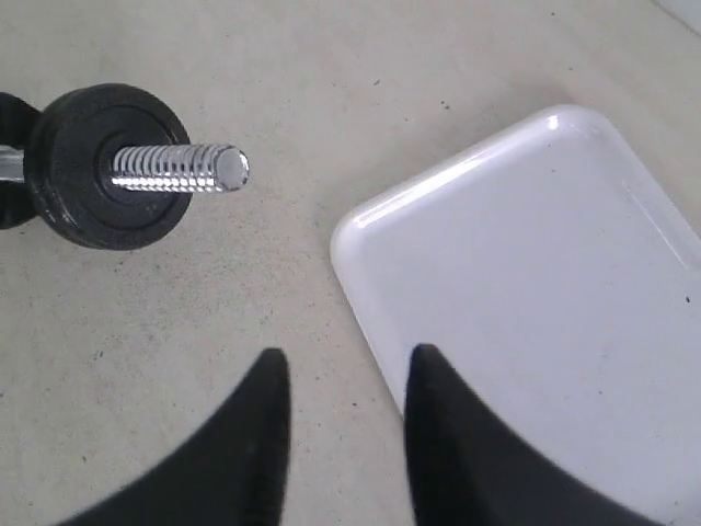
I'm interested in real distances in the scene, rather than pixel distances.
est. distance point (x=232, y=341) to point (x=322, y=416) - 28.8 centimetres.
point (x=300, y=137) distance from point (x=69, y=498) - 28.6 centimetres.
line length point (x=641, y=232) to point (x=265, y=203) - 24.5 centimetres.
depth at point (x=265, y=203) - 38.8 centimetres.
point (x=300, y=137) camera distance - 39.8 centimetres.
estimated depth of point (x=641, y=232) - 33.2 centimetres.
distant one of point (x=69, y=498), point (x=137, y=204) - Point (x=69, y=498).
